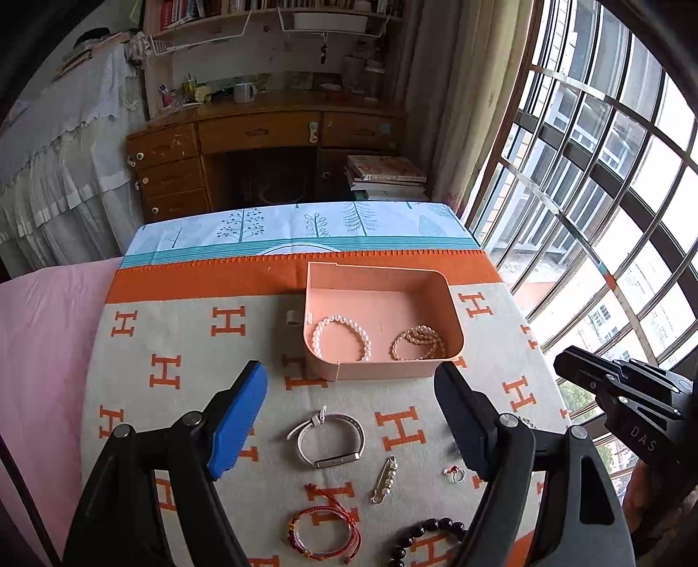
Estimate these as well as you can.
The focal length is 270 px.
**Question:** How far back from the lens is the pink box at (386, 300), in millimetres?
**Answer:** 357 mm

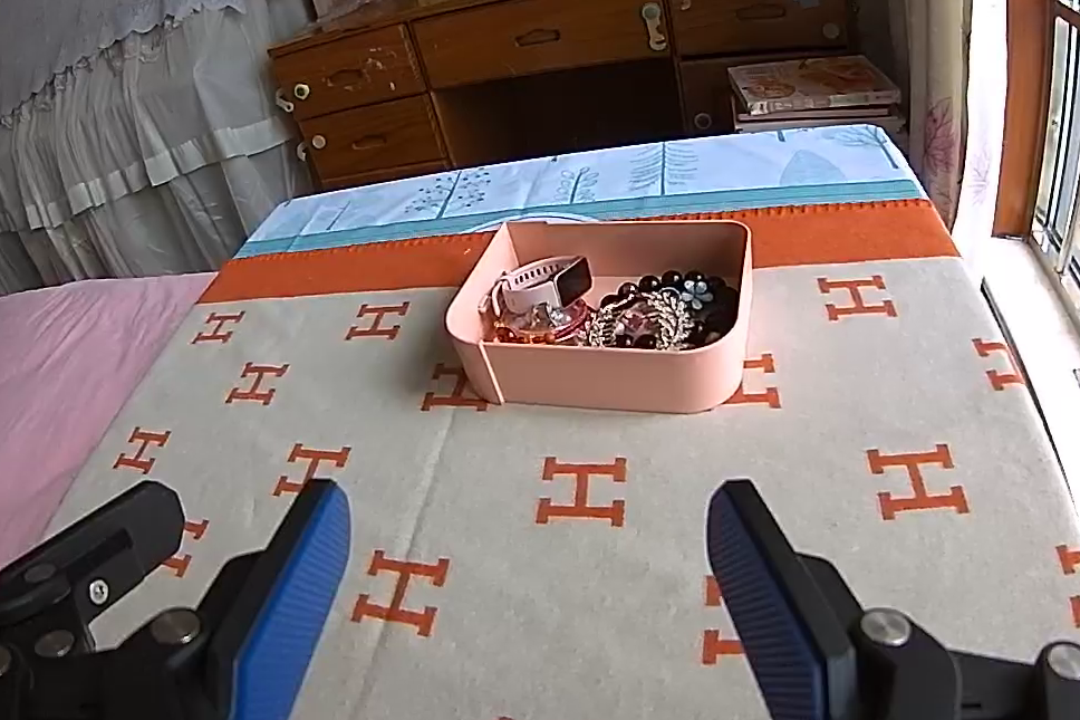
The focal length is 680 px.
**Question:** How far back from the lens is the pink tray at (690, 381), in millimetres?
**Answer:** 356 mm

